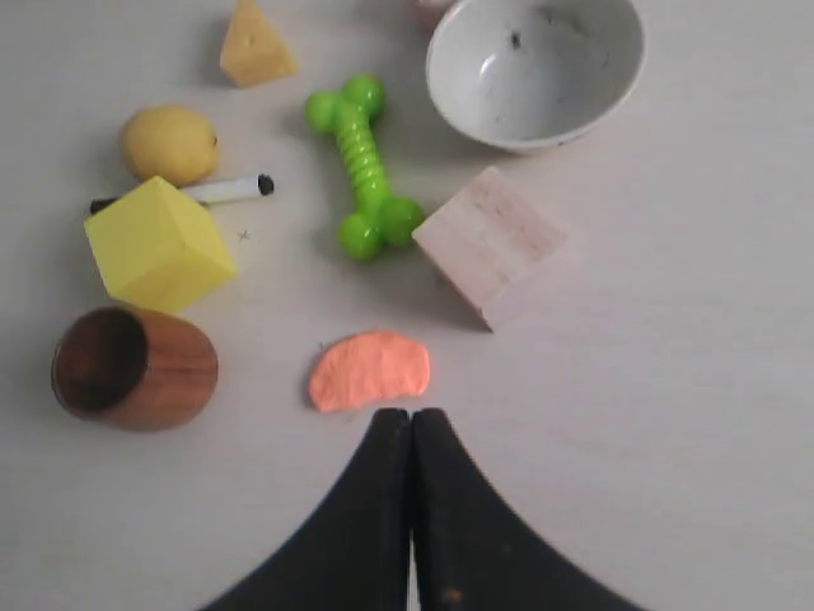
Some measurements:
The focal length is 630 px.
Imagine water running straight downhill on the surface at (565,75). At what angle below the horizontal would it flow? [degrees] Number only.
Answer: 12
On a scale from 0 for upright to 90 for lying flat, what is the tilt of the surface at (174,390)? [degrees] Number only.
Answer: 2
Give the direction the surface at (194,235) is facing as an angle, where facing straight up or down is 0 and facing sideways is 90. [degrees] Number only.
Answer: 88
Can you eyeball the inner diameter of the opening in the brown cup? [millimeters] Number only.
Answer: 64
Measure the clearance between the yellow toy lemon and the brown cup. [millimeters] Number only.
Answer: 108
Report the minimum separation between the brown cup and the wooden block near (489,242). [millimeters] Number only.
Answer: 151
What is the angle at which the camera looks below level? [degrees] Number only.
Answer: 67
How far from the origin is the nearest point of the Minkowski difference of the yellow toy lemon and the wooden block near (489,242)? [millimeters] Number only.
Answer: 185
